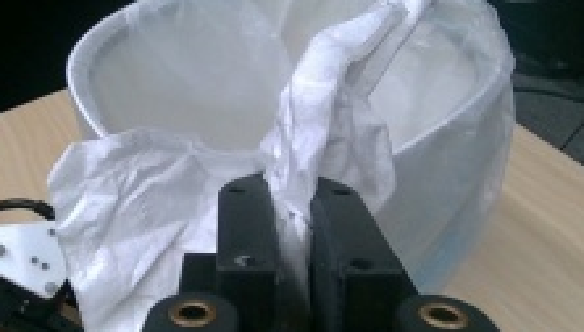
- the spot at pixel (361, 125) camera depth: 5.1 in
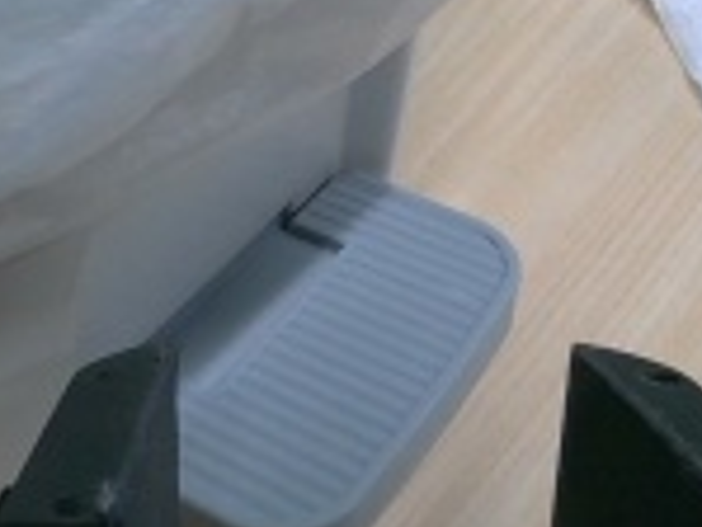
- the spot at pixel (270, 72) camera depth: 4.0 in
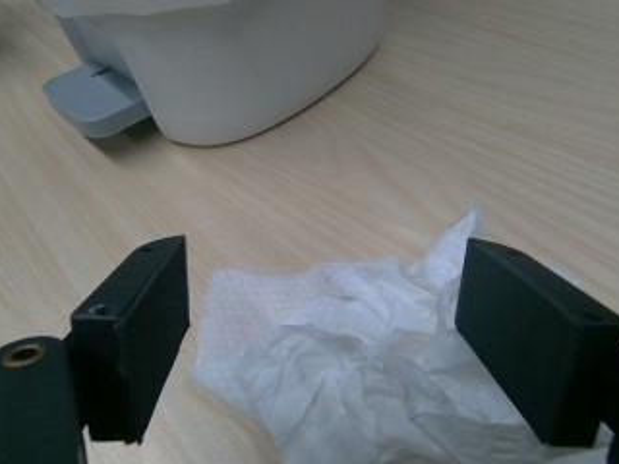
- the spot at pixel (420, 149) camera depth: 8.6 in
